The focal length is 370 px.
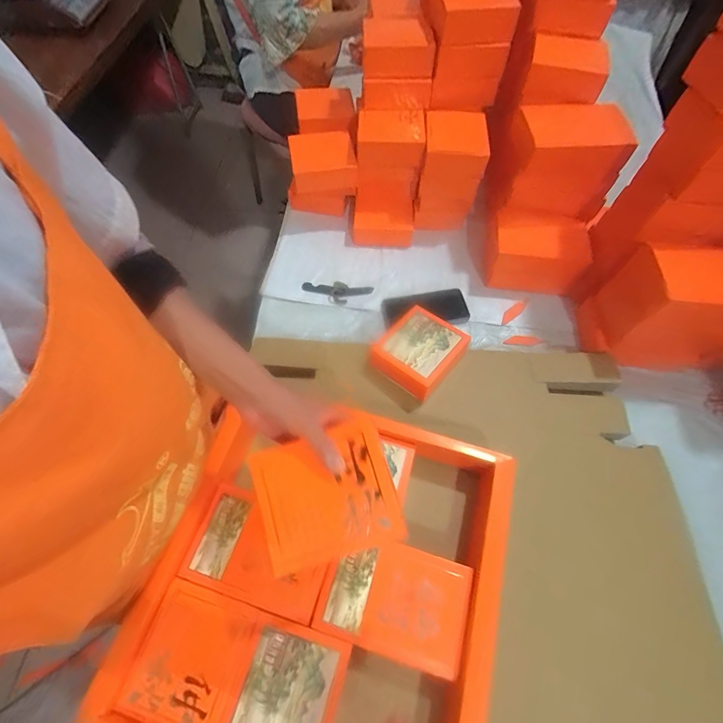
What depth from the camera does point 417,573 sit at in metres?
0.45

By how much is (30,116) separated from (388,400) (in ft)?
1.68

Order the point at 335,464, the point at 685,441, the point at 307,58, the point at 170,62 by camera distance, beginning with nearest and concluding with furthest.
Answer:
the point at 335,464, the point at 685,441, the point at 307,58, the point at 170,62

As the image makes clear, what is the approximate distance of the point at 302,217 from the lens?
89.4cm

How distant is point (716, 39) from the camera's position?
46.9 centimetres

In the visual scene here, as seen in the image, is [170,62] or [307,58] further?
[170,62]

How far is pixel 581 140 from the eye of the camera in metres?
0.62

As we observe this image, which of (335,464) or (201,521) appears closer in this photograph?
(335,464)

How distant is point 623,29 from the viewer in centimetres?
142.7

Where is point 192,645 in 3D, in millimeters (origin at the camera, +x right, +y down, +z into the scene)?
(-188, 315, 415)

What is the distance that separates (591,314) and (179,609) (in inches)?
31.68

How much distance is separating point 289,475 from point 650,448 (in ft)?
1.84

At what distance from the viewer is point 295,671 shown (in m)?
0.41

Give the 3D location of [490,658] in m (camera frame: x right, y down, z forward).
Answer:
(0.143, 0.329, 0.414)

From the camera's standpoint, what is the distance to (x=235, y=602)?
0.43 m

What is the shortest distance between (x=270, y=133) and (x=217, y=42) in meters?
1.20

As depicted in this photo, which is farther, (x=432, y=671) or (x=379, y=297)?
(x=379, y=297)

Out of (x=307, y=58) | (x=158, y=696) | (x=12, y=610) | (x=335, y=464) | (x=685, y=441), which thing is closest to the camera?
(x=12, y=610)

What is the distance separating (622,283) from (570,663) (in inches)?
22.27

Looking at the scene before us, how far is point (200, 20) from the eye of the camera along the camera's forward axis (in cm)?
200.4

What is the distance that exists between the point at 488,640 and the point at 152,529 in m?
0.38

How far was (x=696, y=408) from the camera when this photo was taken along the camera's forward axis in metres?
0.66

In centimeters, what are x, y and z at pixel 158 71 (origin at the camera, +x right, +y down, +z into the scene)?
(-107.3, -153.5, 197.9)
